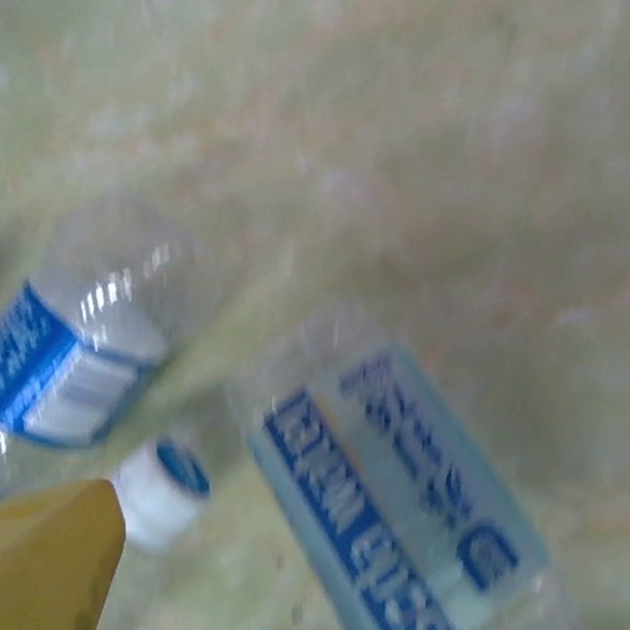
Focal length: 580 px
1. Which side of centre, left or right, is the only one the blue label at (176, 459) is present in?
Left
2. From the camera's perspective, should a hand pushing the white cap at (163, 488) sideways toward the gripper start on its right or left side?
Left
3. Is it false that the blue label at (176, 459) sits right of the photo's centre?
Yes
